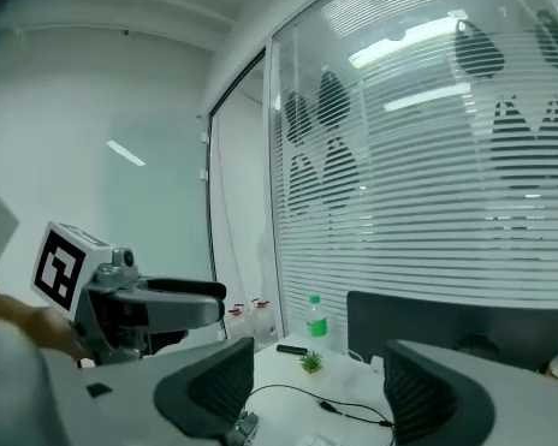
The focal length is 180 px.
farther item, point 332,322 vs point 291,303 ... point 291,303
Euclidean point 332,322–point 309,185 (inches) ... 20.5
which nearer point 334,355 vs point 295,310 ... point 334,355
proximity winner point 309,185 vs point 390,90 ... point 390,90
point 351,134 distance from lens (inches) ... 22.0
